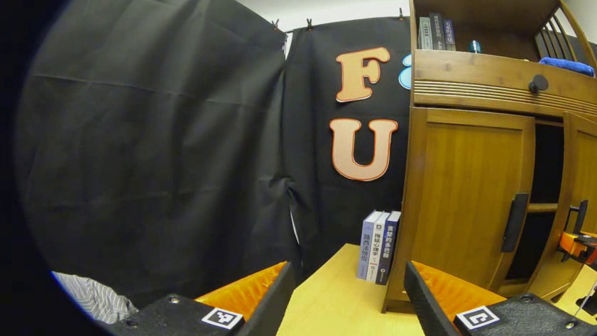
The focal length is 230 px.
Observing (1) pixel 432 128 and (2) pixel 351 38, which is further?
(2) pixel 351 38

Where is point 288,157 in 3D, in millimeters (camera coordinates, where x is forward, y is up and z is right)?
(738, 38, -33)

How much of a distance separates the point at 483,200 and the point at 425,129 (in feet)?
0.35

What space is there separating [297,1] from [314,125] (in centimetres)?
100.6

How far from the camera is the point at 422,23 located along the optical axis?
259mm

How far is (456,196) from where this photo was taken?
0.19 metres

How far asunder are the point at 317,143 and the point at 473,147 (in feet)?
1.71

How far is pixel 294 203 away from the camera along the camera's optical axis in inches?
29.58

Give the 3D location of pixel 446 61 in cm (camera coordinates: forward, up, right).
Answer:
(17.9, 13.0, 15.2)

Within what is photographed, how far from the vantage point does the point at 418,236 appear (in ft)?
0.70

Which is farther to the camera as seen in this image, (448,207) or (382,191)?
(382,191)

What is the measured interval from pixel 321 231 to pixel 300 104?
471 millimetres

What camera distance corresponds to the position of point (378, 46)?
539mm

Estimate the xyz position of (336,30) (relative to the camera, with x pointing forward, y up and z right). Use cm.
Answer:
(59.4, 49.6, 9.6)

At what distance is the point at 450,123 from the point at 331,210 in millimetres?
547

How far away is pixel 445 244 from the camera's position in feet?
0.65

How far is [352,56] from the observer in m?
0.58

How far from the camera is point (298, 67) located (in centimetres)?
68.9

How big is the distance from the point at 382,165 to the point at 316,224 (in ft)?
1.03

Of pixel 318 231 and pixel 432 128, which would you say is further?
pixel 318 231

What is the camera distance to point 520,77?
13.7cm
